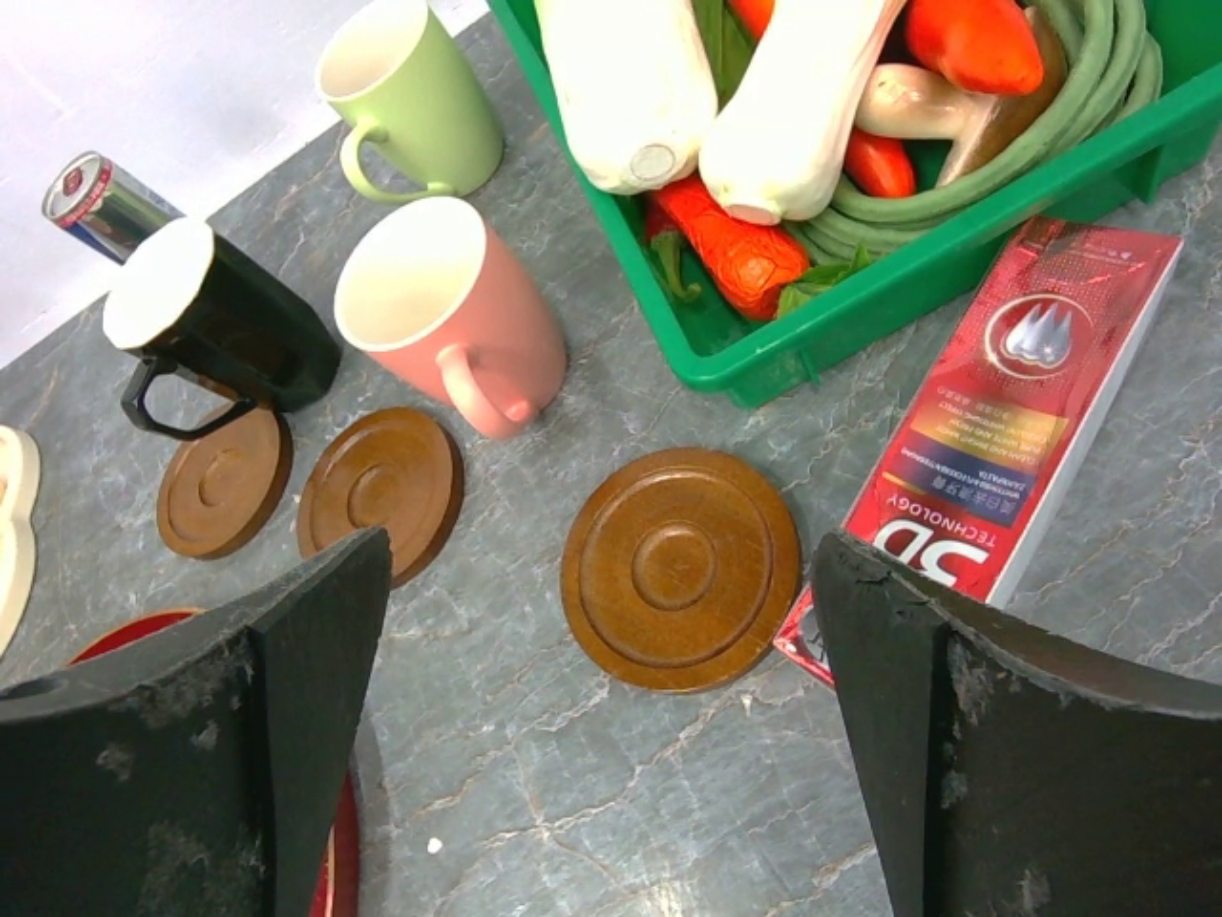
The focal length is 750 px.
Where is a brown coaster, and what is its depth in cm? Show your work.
Location: (680, 572)
Opposite edges: (625, 678), (734, 460)
Size in the image = sqrt((734 - 625)^2 + (678 - 460)^2) = 244 px
True size: about 10.6 cm
Depth = focal length * true size / size in the image = 750 * 10.6 / 244 = 32.6 cm
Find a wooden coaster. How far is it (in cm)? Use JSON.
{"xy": [222, 486], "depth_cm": 48.3}
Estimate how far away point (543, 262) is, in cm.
44.8
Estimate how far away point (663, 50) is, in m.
0.32
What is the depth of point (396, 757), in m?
0.36
